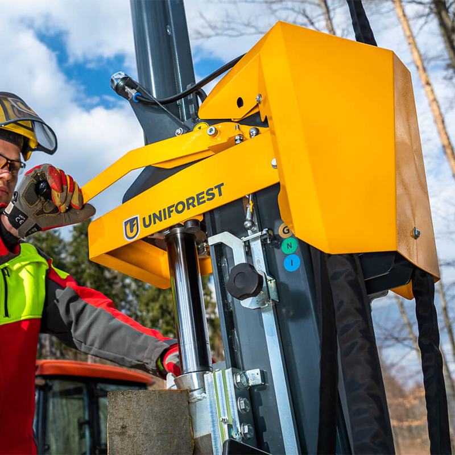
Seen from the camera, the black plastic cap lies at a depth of 126 centimeters.
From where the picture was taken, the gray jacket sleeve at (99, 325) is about 180 centimeters away.
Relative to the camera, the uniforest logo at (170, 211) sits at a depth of 142 centimeters.
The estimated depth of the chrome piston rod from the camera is 145 centimeters.
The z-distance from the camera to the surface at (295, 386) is 127 centimeters.
